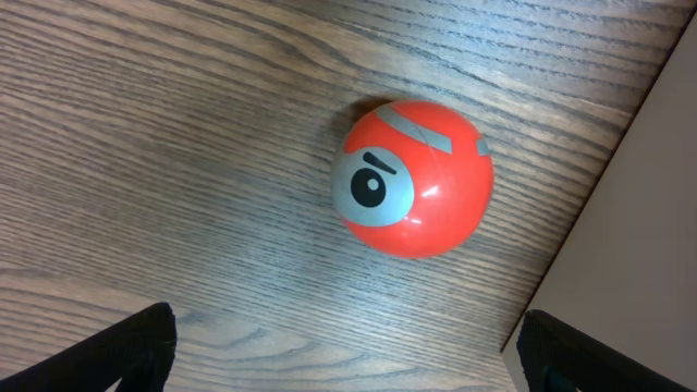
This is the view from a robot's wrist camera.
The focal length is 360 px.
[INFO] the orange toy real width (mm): 52
